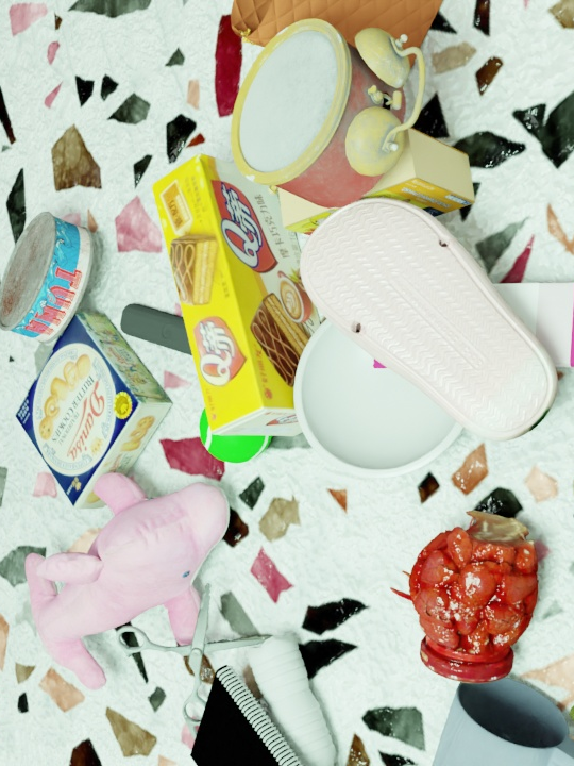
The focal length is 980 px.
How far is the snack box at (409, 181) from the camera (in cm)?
77.4
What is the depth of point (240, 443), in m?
0.83
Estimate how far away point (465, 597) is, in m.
0.67
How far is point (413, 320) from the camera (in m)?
0.68
